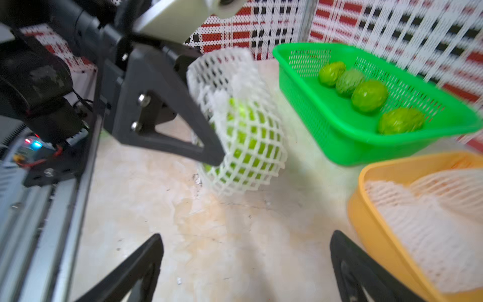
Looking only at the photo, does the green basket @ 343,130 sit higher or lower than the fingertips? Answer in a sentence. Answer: In the photo, the green basket @ 343,130 appears higher than the fingertips.
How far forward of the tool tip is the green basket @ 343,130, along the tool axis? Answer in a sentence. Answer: Projected onto the approach axis, the distance from the fingertips to the green basket @ 343,130 comes to 162 mm.
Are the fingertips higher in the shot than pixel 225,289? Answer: Yes.
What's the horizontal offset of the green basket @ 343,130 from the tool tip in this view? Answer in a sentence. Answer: Centering the tool tip on the green basket @ 343,130 calls for a sideways translation of 138 mm to the right.
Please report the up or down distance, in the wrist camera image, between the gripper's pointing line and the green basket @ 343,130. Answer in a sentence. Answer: The gripper's vertical error to the green basket @ 343,130, expressed in its own frame, is 3 mm up.
